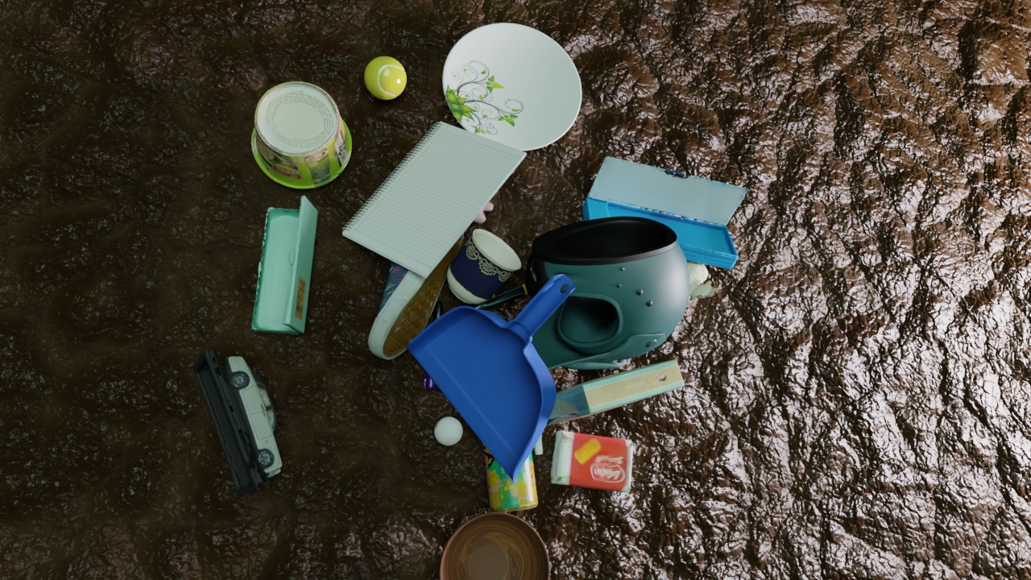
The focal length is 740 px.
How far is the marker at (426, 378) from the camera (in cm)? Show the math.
Edges: (437, 301), (429, 390)
Real size parallel to the image plane ≈ 13.2 cm
Size in pixels = √((437 − 429)² + (390 − 301)²) = 89 px
Distance = focal length × real size ÷ size in pixels = 740 × 13.2 ÷ 89 = 109.8 cm
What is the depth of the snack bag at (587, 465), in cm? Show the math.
Edges: (553, 456), (632, 466)
Real size parallel to the image plane ≈ 11.7 cm
Size in pixels = √((632 − 553)² + (466 − 456)²) = 80 px
Distance = focal length × real size ÷ size in pixels = 740 × 11.7 ÷ 80 = 108.2 cm
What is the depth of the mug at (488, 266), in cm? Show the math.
Edges: (503, 240), (460, 300)
Real size parallel to the image plane ≈ 10.9 cm
Size in pixels = √((503 − 460)² + (300 − 240)²) = 74 px
Distance = focal length × real size ÷ size in pixels = 740 × 10.9 ÷ 74 = 109.0 cm
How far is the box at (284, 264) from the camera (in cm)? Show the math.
Edges: (302, 196), (285, 334)
Real size parallel to the image plane ≈ 19.5 cm
Size in pixels = √((302 − 285)² + (334 − 196)²) = 139 px
Distance = focal length × real size ÷ size in pixels = 740 × 19.5 ÷ 139 = 103.8 cm
